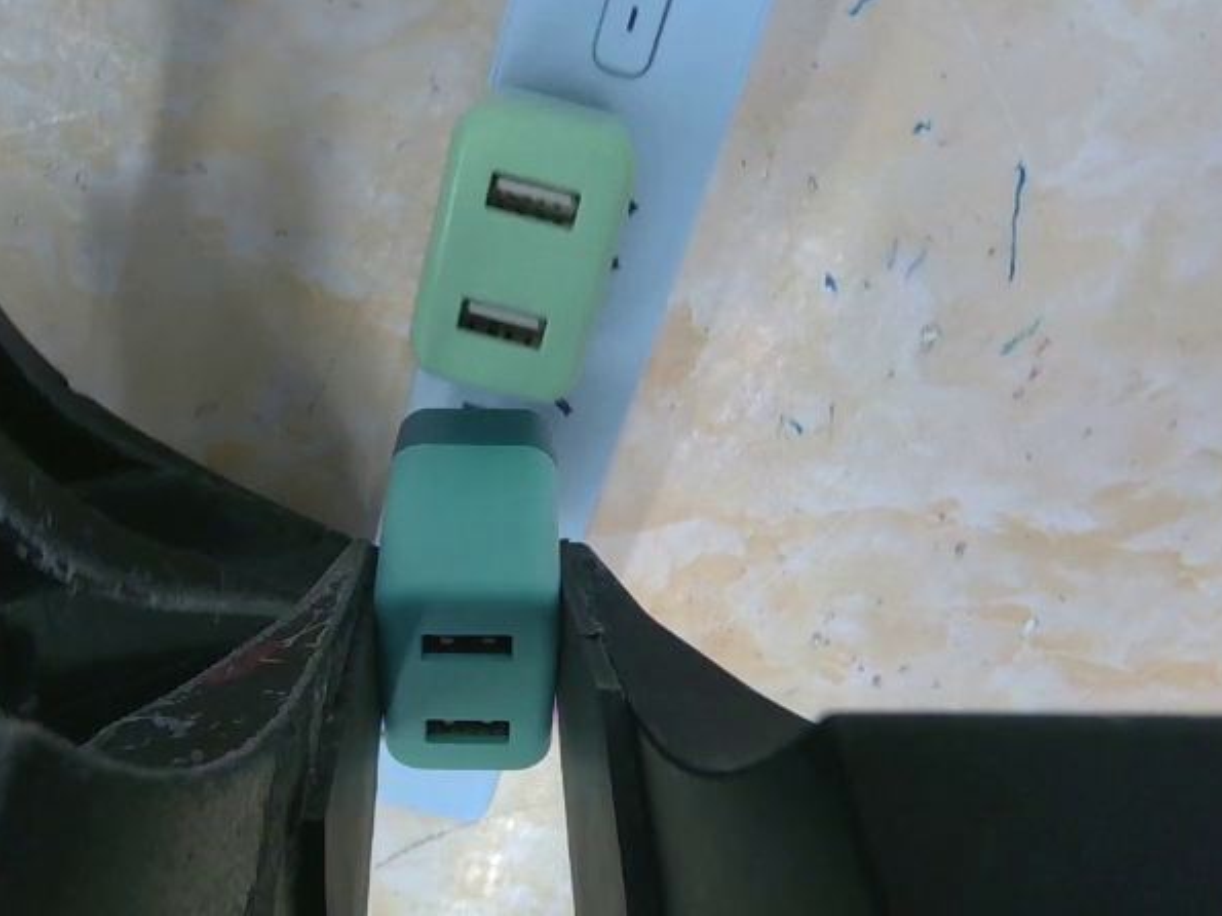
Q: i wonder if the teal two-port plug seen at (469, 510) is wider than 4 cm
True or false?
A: false
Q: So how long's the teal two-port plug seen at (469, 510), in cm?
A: Maybe 5 cm.
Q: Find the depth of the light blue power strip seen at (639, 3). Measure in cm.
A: That's 15 cm.
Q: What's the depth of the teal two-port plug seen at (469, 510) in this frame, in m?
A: Depth: 0.13 m.
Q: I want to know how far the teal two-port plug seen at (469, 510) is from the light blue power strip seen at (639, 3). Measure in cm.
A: It comes to 9 cm.
